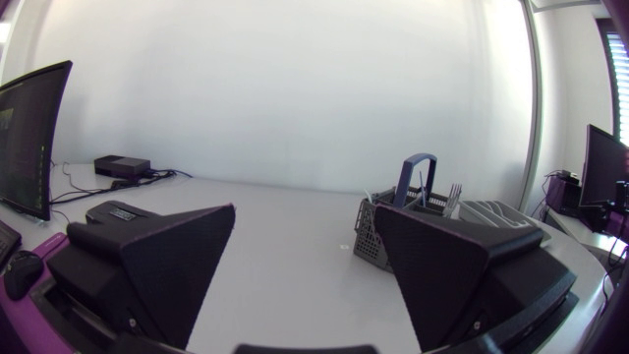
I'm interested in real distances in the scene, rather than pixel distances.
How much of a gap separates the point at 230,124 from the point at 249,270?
560 millimetres

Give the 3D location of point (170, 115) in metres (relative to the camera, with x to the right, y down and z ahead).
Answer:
(-0.520, -0.174, 0.737)

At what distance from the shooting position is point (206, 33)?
0.692m

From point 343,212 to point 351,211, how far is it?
0.098 feet

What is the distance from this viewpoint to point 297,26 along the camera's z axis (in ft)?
2.342

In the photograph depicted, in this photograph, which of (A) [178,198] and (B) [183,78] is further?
(B) [183,78]

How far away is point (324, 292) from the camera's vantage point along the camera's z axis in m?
0.302

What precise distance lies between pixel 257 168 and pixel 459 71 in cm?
97.9

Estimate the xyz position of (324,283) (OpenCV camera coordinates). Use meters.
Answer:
(0.032, 0.201, 0.325)

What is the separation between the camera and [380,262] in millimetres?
367

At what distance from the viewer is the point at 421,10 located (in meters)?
0.721

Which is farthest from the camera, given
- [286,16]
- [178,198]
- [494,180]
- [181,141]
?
[494,180]

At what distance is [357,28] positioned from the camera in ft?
2.386

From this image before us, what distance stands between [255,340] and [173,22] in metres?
1.032

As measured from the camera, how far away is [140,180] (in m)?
0.614

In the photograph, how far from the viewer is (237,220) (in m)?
0.505

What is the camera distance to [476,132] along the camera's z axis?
83.7 centimetres

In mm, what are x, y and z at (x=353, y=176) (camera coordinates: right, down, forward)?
(181, 60, 827)

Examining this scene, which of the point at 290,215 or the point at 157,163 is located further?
the point at 157,163

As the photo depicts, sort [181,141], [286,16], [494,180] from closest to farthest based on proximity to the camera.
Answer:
[286,16] < [181,141] < [494,180]

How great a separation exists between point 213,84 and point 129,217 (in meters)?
0.572

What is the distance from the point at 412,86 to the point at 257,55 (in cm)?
60.7

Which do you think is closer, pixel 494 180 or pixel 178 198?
pixel 178 198
